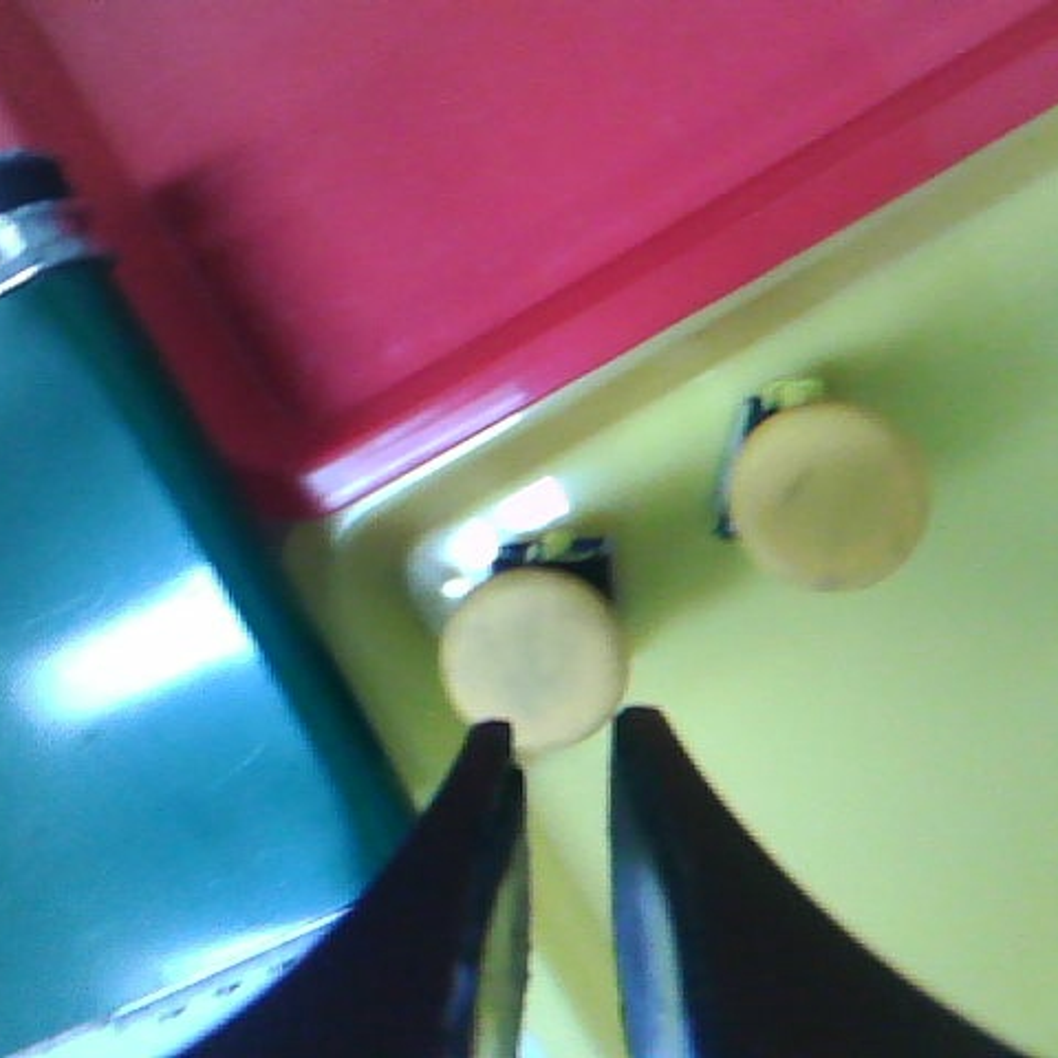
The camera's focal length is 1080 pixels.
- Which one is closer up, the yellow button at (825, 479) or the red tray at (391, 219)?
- Should be the yellow button.
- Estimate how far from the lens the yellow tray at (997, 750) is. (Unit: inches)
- I'd say 11.3 inches.
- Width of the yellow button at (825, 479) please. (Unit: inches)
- 1.5 inches
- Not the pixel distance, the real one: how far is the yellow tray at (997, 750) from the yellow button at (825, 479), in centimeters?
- Roughly 12.2 centimeters in a straight line.
